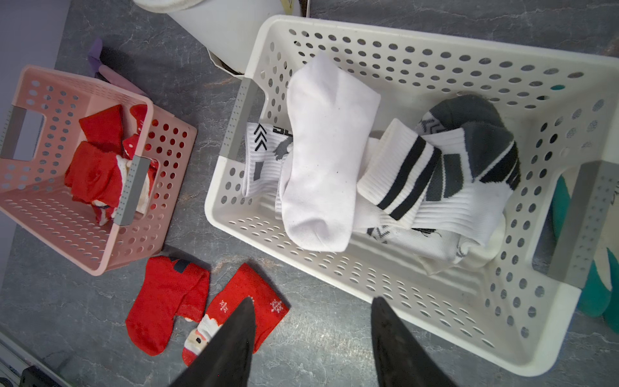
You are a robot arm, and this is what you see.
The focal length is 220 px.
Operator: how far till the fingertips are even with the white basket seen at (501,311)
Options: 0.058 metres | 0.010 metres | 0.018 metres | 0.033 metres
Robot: 0.058 metres
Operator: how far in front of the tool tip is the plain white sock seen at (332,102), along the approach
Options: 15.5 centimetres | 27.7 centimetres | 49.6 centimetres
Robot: 15.5 centimetres
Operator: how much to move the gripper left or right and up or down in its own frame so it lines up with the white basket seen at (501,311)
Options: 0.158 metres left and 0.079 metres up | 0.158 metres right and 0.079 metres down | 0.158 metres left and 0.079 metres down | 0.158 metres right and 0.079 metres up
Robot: 0.158 metres right and 0.079 metres down
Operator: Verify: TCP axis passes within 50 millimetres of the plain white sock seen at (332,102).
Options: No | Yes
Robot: No
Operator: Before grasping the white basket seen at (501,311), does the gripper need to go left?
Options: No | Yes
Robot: No
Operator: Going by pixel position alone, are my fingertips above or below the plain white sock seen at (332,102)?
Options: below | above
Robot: below
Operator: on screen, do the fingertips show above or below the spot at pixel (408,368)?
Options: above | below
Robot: above
